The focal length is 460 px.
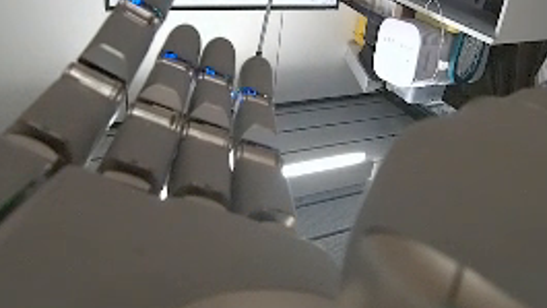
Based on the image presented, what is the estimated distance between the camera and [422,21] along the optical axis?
2.256 metres

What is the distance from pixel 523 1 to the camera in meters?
1.755

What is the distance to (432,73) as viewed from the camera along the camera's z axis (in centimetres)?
228.5

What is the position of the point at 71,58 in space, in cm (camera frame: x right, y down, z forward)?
(-99.6, -44.3, 226.1)

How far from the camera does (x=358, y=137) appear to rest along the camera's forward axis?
2.809 metres

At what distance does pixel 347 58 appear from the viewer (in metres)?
2.959

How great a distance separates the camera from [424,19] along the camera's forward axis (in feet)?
7.372

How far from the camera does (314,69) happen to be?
289.0 cm

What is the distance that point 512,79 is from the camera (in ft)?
7.075

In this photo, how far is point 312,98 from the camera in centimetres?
301.3
